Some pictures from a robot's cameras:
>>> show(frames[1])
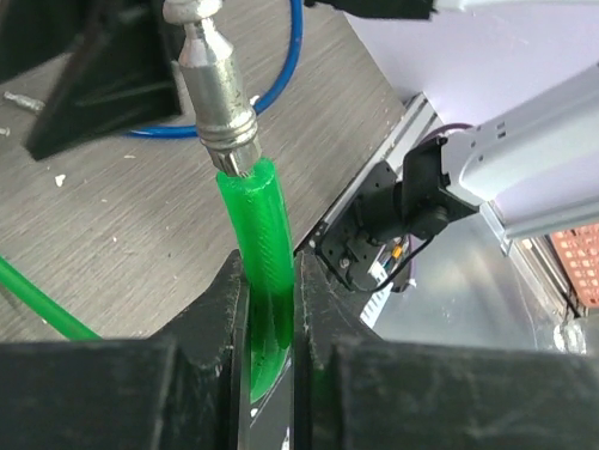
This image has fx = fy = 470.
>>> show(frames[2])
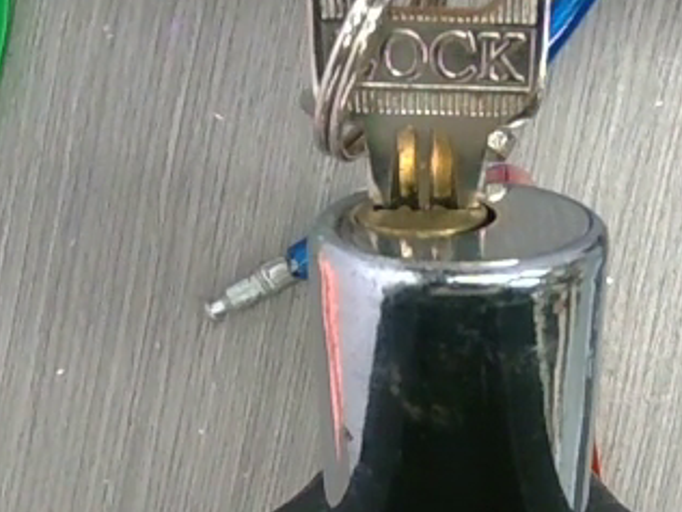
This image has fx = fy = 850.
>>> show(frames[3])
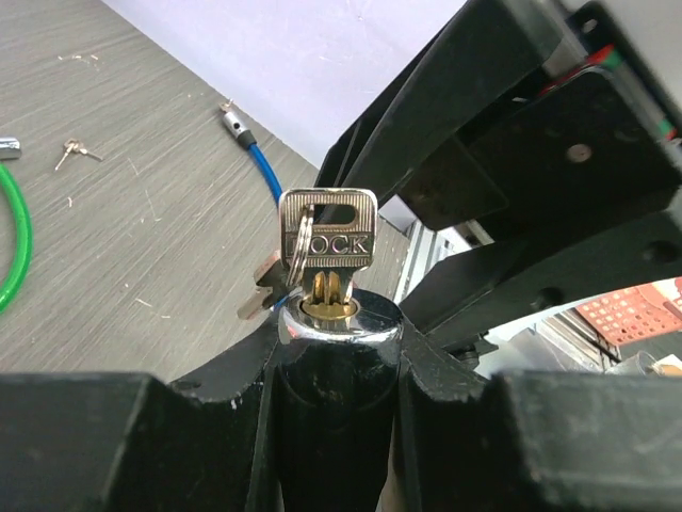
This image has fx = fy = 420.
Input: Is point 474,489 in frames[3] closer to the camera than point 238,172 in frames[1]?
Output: Yes.
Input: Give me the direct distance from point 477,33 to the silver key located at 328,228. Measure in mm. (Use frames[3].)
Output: 62 millimeters.
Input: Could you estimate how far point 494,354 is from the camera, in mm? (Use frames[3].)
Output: 701 millimeters.
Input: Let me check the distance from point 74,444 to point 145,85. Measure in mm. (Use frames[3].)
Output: 676 millimeters.
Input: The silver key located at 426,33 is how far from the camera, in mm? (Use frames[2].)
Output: 69 millimeters.
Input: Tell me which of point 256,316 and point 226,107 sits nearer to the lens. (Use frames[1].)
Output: Point 226,107.
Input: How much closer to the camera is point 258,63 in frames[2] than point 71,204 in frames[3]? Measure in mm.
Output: 140 millimeters.
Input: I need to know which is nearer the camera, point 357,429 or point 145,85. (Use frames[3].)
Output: Point 357,429.
